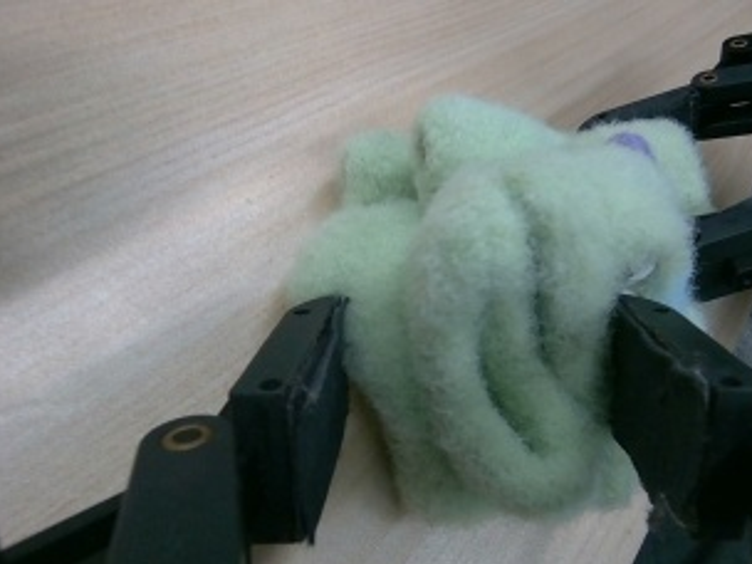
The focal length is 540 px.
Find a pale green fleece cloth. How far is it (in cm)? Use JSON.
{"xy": [510, 218], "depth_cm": 9.3}
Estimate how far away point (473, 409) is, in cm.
9.9
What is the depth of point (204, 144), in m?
0.12
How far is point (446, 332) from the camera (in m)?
0.10
